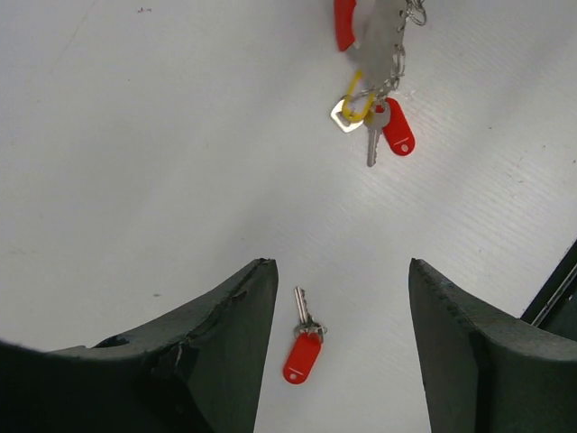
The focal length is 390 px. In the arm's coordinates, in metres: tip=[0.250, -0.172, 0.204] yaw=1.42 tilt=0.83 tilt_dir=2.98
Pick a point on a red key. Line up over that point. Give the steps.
Red key: pixel (399, 135)
Where the gripper would land: (342, 231)
Error right in the picture ~ 0.047 m
Error up in the picture ~ 0.081 m
Picture right, in the arm's axes = (cos(yaw), sin(yaw)) = (cos(1.42), sin(1.42)) = (0.150, 0.989)
Picture up, in the arm's axes = (-sin(yaw), cos(yaw)) = (-0.989, 0.150)
Move = error right * picture right + error up * picture up = 0.047 * (0.150, 0.989) + 0.081 * (-0.989, 0.150) = (-0.073, 0.059) m
Target = tip + move = (0.250, -0.172) + (-0.073, 0.059) = (0.177, -0.113) m
Length of the move = sqrt((-0.073)**2 + 0.059**2) = 0.094 m
Lined up before the move (within 0.02 m)? 0.094 >= 0.02, so no
